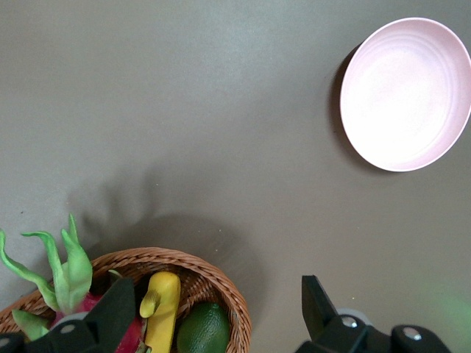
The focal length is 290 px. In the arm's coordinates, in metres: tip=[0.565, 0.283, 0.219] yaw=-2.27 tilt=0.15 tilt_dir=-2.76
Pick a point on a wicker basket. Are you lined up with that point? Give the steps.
Wicker basket: at (200, 282)
Going straight down, the gripper lands at: (205, 192)
Error right in the image ≈ -0.011 m
Error up in the image ≈ -0.125 m
Image right, in the arm's axes = (cos(yaw), sin(yaw)) = (cos(-2.27), sin(-2.27)) = (-0.644, -0.765)
Image up, in the arm's axes = (-sin(yaw), cos(yaw)) = (0.765, -0.644)
Move = error right * image right + error up * image up = -0.011 * (-0.644, -0.765) + (-0.125) * (0.765, -0.644) = (-0.089, 0.089) m
New position = tip + move = (0.565, 0.283) + (-0.089, 0.089) = (0.476, 0.372) m
Distance to move = sqrt((-0.089)^2 + 0.089^2) = 0.126 m
Lined up (within 0.02 m)? 0.126 >= 0.02, so no
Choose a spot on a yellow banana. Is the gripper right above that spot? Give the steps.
Yellow banana: at (157, 303)
Going straight down, the gripper lands at: (205, 192)
Error right in the image ≈ -0.054 m
Error up in the image ≈ -0.086 m
Image right, in the arm's axes = (cos(yaw), sin(yaw)) = (cos(-2.27), sin(-2.27)) = (-0.644, -0.765)
Image up, in the arm's axes = (-sin(yaw), cos(yaw)) = (0.765, -0.644)
Move = error right * image right + error up * image up = -0.054 * (-0.644, -0.765) + (-0.086) * (0.765, -0.644) = (-0.031, 0.097) m
New position = tip + move = (0.565, 0.283) + (-0.031, 0.097) = (0.534, 0.380) m
Distance to move = sqrt((-0.031)^2 + 0.097^2) = 0.102 m
Lined up (within 0.02 m)? 0.102 >= 0.02, so no
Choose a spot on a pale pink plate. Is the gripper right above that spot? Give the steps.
Pale pink plate: at (406, 93)
Going straight down, the gripper lands at: (205, 192)
Error right in the image ≈ 0.283 m
Error up in the image ≈ 0.130 m
Image right, in the arm's axes = (cos(yaw), sin(yaw)) = (cos(-2.27), sin(-2.27)) = (-0.644, -0.765)
Image up, in the arm's axes = (-sin(yaw), cos(yaw)) = (0.765, -0.644)
Move = error right * image right + error up * image up = 0.283 * (-0.644, -0.765) + 0.130 * (0.765, -0.644) = (-0.083, -0.300) m
New position = tip + move = (0.565, 0.283) + (-0.083, -0.300) = (0.482, -0.017) m
Distance to move = sqrt((-0.083)^2 + (-0.300)^2) = 0.311 m
Lined up (within 0.02 m)? 0.311 >= 0.02, so no
